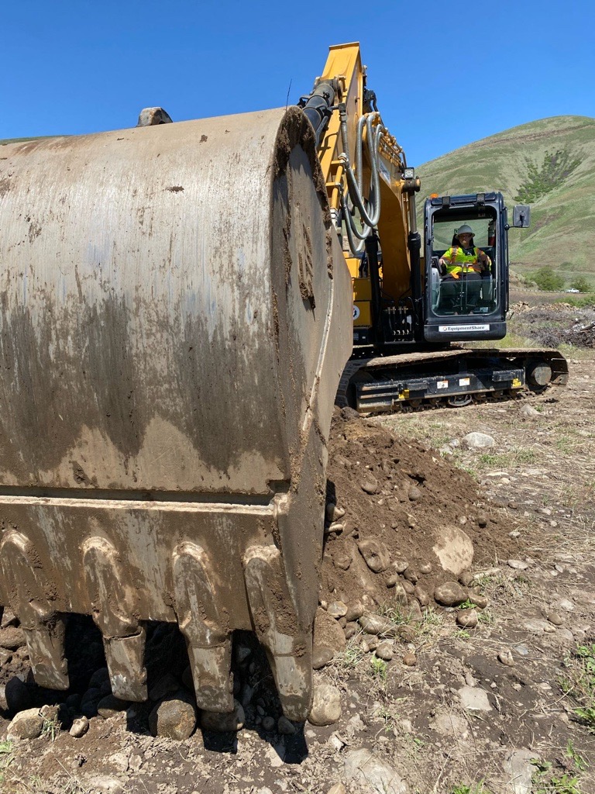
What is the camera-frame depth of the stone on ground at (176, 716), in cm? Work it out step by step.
Edge pixels: (148, 719), (197, 719)
True size across the view: about 18.4 cm
Size in the image = 197 - 148 = 49 px
Focal length: about 560 px
Depth = focal length * true size / size in the image = 560 * 18.4 / 49 = 210.3 cm
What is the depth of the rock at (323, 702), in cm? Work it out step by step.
Edge pixels: (324, 683), (324, 725)
True size across the view: about 16.9 cm
Size in the image = 725 - 683 = 42 px
Depth = focal length * true size / size in the image = 560 * 16.9 / 42 = 225.3 cm
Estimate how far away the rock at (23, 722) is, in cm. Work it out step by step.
Edge pixels: (7, 725), (44, 725)
True size across the view: about 14.1 cm
Size in the image = 44 - 7 = 37 px
Depth = focal length * true size / size in the image = 560 * 14.1 / 37 = 213.4 cm
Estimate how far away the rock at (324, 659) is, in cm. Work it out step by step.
Edge pixels: (321, 646), (321, 668)
True size across the view: about 10.1 cm
Size in the image = 668 - 646 = 22 px
Depth = focal length * true size / size in the image = 560 * 10.1 / 22 = 257.1 cm
